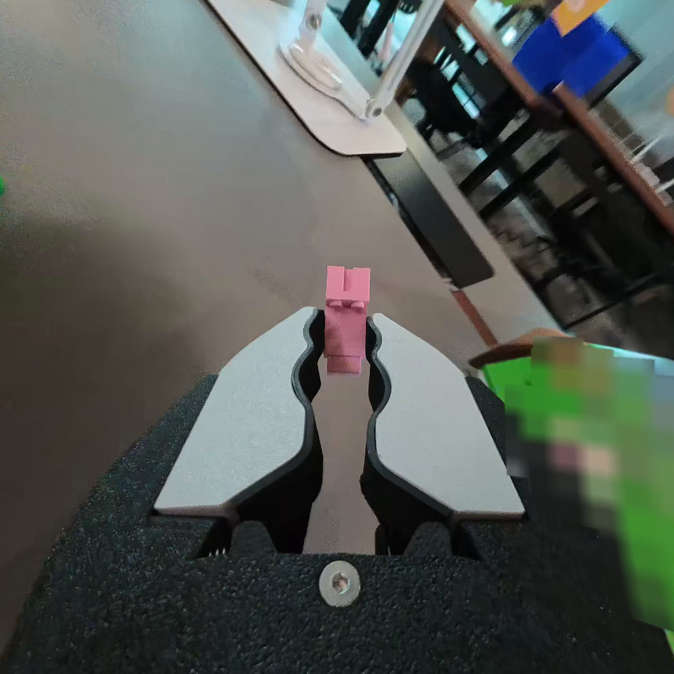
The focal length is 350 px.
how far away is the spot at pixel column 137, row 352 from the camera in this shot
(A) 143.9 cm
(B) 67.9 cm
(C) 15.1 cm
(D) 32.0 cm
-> (C)
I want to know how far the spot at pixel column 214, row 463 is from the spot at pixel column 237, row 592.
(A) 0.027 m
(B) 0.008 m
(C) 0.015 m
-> (A)
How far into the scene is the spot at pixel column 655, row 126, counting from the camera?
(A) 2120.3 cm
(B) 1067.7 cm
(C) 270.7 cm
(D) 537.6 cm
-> (C)
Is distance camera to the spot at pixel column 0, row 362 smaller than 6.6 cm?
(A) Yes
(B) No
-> (B)
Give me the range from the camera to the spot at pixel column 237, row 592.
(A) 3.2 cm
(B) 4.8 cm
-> (B)
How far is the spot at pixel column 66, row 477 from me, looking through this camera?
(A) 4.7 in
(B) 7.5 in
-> (A)
